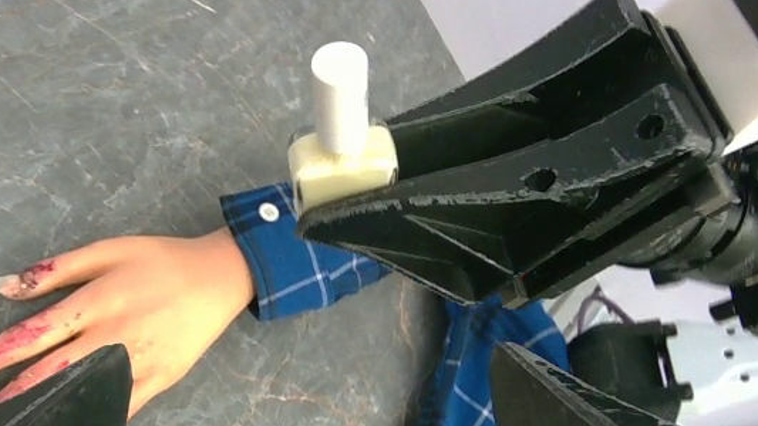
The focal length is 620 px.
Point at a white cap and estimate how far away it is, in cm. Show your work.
Pixel: (340, 58)
Edges: (338, 41), (341, 153)
Size in pixels = √((341 - 338)² + (153 - 41)²) = 112 px
Physical size ≈ 3.3 cm
Depth = focal length · physical size / size in pixels = 620 · 3.3 / 112 = 18.3 cm
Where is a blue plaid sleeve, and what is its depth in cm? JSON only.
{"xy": [310, 273], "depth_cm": 38.6}
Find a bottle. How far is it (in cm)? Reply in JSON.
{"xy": [344, 151], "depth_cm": 19.0}
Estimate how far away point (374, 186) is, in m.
0.204
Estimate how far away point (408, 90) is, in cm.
64.5
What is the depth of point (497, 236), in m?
0.211
